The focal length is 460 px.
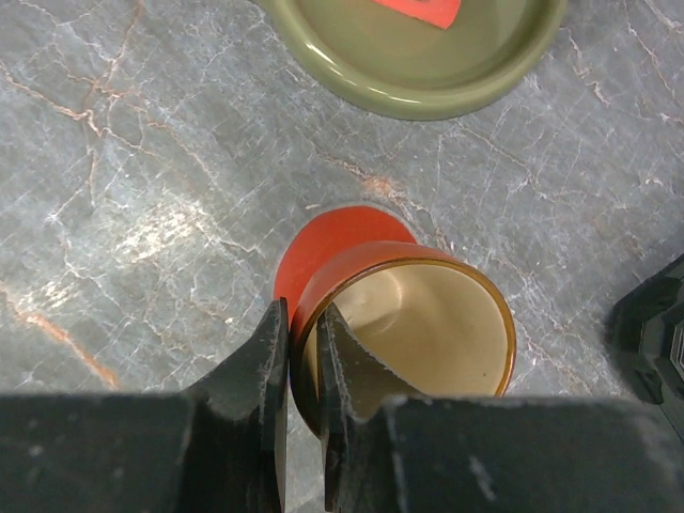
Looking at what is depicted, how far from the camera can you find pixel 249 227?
0.767ft

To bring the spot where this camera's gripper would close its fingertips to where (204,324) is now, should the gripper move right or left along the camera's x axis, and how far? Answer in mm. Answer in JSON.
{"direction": "left", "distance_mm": 57}

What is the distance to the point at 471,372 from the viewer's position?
0.148m

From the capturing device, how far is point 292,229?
0.238 m

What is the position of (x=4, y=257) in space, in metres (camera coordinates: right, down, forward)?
(-0.163, 0.000, 0.211)

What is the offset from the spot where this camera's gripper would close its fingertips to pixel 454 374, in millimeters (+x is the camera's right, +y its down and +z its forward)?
(48, 21, 2)

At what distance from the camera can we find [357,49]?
23.6cm

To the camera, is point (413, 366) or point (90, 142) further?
point (90, 142)

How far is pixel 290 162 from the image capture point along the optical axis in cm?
23.8

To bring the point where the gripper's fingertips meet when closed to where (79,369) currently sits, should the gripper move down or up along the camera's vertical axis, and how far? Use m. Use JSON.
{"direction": "down", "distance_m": 0.038}

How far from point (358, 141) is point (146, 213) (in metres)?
0.115

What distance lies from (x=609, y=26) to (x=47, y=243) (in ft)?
1.078

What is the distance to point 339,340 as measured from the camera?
0.347 ft

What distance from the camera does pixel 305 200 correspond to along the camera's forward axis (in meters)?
0.240

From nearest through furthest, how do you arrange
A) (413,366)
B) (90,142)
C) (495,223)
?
(413,366) < (90,142) < (495,223)

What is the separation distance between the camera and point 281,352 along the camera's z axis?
100mm

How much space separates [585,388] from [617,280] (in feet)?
0.210

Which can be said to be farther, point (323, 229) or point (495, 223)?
point (495, 223)

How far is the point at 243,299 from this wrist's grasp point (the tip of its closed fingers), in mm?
92

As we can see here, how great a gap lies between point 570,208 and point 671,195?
6.5cm

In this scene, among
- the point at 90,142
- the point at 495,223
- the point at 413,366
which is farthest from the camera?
the point at 495,223

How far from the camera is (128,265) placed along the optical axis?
22.2 centimetres

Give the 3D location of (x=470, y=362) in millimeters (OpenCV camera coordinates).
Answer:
(40, 34, 149)

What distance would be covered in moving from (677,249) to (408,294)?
20.8 centimetres

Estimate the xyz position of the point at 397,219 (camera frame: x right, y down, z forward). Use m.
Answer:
(0.029, -0.020, 0.248)

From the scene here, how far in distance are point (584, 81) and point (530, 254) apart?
0.104 meters

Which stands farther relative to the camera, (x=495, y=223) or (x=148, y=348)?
(x=495, y=223)
